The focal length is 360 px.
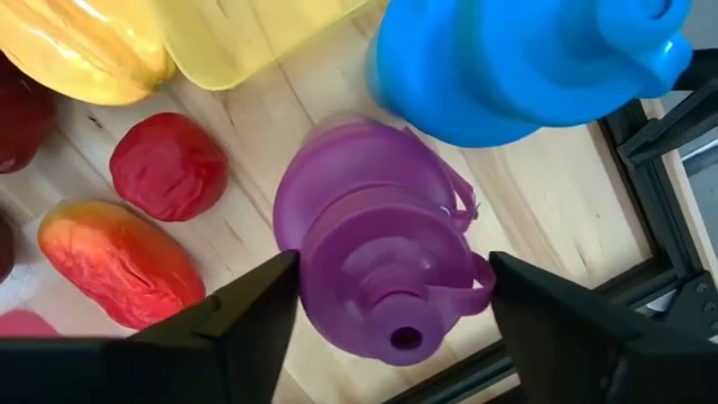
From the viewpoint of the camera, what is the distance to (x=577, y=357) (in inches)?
2.69

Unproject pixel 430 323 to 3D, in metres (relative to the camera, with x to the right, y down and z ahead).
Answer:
(0.017, 0.028, 0.085)

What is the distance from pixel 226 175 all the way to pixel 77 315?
18.7 cm

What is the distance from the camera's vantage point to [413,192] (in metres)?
0.107

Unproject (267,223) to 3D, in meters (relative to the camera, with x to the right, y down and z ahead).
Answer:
(-0.069, 0.014, 0.279)

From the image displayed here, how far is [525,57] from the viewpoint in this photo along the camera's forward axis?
0.078 metres

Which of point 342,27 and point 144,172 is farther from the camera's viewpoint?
point 342,27

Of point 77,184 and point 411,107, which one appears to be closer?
point 411,107

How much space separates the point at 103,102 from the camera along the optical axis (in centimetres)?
20.7

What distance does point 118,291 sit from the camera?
0.231 m

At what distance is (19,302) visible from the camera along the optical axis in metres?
0.288

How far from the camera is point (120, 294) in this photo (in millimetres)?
232

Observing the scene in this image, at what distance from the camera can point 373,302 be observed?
0.087 meters

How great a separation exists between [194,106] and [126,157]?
0.065 meters

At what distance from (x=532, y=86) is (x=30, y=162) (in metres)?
0.324

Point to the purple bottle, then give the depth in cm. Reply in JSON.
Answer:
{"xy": [370, 225], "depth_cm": 9.5}

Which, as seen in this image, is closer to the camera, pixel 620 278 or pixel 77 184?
pixel 77 184

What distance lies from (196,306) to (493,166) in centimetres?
24.5
